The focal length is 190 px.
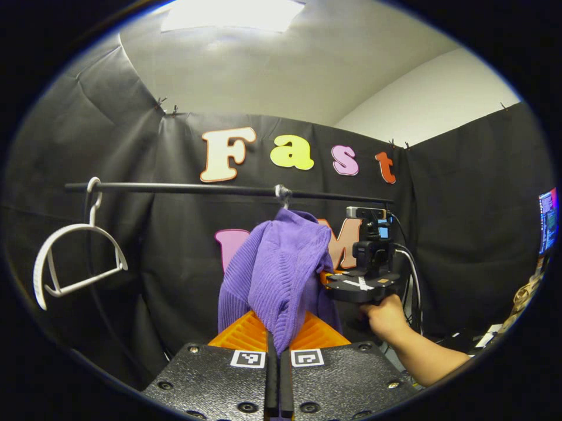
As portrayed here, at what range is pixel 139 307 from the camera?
1.530 feet

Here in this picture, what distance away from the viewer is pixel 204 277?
0.622m

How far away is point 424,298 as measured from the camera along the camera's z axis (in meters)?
0.680

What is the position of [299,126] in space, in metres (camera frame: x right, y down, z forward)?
(0.108, -0.549, 0.967)

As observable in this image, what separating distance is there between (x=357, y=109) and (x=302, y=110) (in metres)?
0.710

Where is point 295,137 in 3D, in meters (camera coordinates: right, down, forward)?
(0.081, -0.438, 0.921)

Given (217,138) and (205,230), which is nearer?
(205,230)

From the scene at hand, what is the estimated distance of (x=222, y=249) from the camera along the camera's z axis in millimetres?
678

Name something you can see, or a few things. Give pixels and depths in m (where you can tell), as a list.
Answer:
- rail [208, 189]: 0.299 m
- purple garment [278, 275]

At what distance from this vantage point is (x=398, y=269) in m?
0.814

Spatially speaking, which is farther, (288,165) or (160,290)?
(288,165)

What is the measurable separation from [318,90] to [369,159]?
4.292 feet

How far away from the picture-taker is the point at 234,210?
28.89 inches

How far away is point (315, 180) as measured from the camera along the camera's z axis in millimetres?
875

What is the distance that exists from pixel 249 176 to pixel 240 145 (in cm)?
18.9

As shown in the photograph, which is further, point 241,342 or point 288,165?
point 288,165

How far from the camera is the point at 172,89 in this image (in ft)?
4.323

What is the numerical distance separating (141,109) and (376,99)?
223.8cm
